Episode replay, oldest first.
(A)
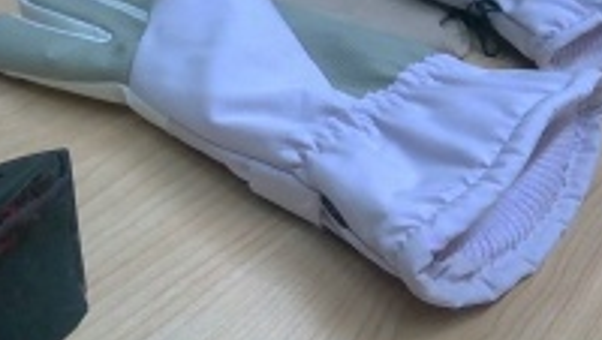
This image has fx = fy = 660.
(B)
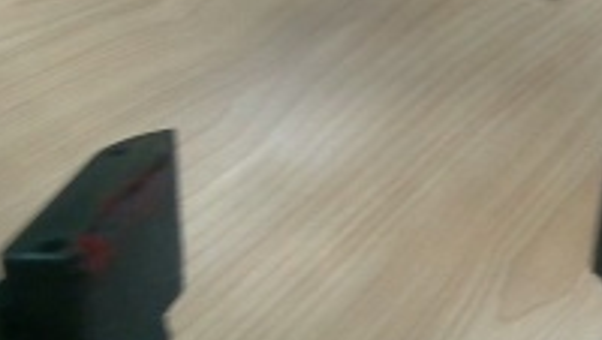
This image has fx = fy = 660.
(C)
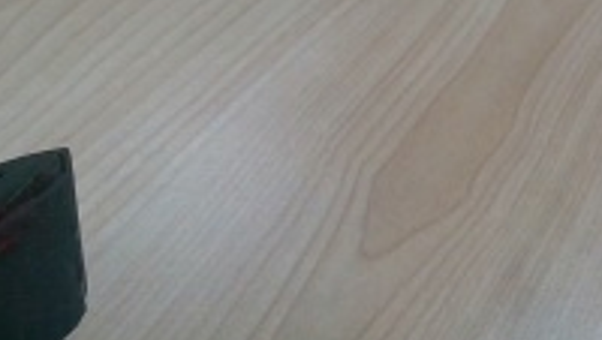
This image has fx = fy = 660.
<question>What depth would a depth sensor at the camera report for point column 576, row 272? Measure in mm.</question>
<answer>The camera's distance to point column 576, row 272 comes out to 154 millimetres.</answer>
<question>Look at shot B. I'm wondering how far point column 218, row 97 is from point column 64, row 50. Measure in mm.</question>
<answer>Measured point to point, point column 64, row 50 and point column 218, row 97 are 65 millimetres apart.</answer>
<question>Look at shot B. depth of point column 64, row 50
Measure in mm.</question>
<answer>From the lens, point column 64, row 50 is about 266 millimetres away.</answer>
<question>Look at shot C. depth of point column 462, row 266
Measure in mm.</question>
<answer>The distance from the camera to point column 462, row 266 is 153 millimetres.</answer>
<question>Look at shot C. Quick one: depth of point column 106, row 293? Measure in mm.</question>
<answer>The camera sees point column 106, row 293 at a depth of 143 millimetres.</answer>
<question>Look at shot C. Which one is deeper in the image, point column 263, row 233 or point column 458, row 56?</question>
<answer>Of point column 458, row 56 and point column 263, row 233, the more distant from the viewpoint is point column 458, row 56.</answer>
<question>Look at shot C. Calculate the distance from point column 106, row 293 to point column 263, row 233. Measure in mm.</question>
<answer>The straight-line distance between point column 106, row 293 and point column 263, row 233 is 37 millimetres.</answer>
